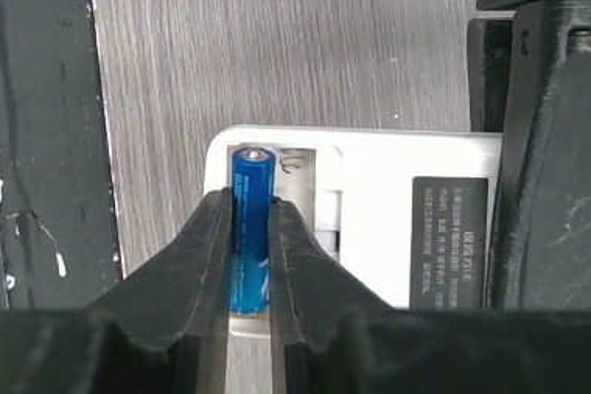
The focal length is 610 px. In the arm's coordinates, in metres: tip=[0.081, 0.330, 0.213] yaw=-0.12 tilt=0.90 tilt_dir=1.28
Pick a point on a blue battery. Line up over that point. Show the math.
Blue battery: pixel (252, 242)
Spot straight below the gripper: (249, 205)
Offset right in the picture ≈ -0.001 m
Offset up in the picture ≈ -0.007 m
Picture right, in the arm's axes = (cos(yaw), sin(yaw)) = (cos(-0.12), sin(-0.12)) = (0.993, -0.120)
Picture up, in the arm's axes = (-sin(yaw), cos(yaw)) = (0.120, 0.993)
Move = offset right * picture right + offset up * picture up = -0.001 * (0.993, -0.120) + (-0.007) * (0.120, 0.993) = (-0.002, -0.007) m
Goal = tip + move = (0.081, 0.330) + (-0.002, -0.007) = (0.079, 0.323) m
Distance to move = sqrt((-0.002)^2 + (-0.007)^2) = 0.007 m
Lined up before the move (within 0.02 m)? 0.007 < 0.02, so yes
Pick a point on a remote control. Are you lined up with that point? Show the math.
Remote control: pixel (383, 211)
Spot straight below the gripper: (249, 205)
Offset right in the picture ≈ 0.028 m
Offset up in the picture ≈ -0.001 m
Picture right, in the arm's axes = (cos(yaw), sin(yaw)) = (cos(-0.12), sin(-0.12)) = (0.993, -0.120)
Picture up, in the arm's axes = (-sin(yaw), cos(yaw)) = (0.120, 0.993)
Move = offset right * picture right + offset up * picture up = 0.028 * (0.993, -0.120) + (-0.001) * (0.120, 0.993) = (0.028, -0.004) m
Goal = tip + move = (0.081, 0.330) + (0.028, -0.004) = (0.109, 0.326) m
Distance to move = sqrt(0.028^2 + (-0.004)^2) = 0.028 m
Lined up (within 0.02 m)? 0.028 >= 0.02, so no
